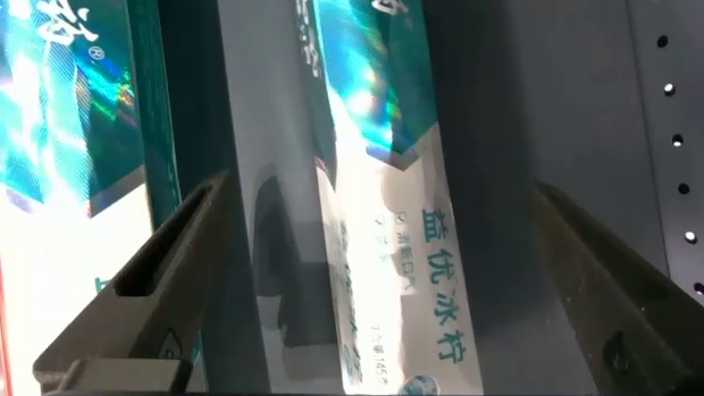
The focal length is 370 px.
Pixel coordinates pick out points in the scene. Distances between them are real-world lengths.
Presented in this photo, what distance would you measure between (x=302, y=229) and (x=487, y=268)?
94 millimetres

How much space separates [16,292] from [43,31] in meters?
0.07

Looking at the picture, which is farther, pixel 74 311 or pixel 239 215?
pixel 239 215

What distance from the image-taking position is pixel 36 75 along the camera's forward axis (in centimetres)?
9.8

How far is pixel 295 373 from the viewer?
0.16 meters

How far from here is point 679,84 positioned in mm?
179

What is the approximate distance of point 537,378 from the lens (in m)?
0.19

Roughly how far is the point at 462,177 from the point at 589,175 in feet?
0.24

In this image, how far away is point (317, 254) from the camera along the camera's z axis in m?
0.16

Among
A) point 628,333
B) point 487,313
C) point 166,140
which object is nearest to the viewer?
point 628,333

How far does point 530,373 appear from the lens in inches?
7.33

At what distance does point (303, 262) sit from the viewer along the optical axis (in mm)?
162

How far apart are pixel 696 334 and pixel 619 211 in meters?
0.15

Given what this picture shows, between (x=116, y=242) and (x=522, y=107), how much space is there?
0.622ft

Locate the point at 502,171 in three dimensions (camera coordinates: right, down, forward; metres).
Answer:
(0.077, -0.013, 0.188)

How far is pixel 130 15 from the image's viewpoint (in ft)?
0.36

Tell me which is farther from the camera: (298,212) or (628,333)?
(298,212)

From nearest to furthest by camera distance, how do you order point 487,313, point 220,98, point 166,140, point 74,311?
point 74,311, point 166,140, point 220,98, point 487,313

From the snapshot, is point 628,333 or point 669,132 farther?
point 669,132

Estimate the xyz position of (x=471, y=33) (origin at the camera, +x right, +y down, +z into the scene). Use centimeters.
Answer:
(6.2, -8.5, 19.1)

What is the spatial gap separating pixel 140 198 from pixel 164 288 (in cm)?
3.8

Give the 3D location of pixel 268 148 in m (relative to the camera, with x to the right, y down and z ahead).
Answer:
(-0.036, -0.021, 0.160)

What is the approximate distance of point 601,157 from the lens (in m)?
0.20
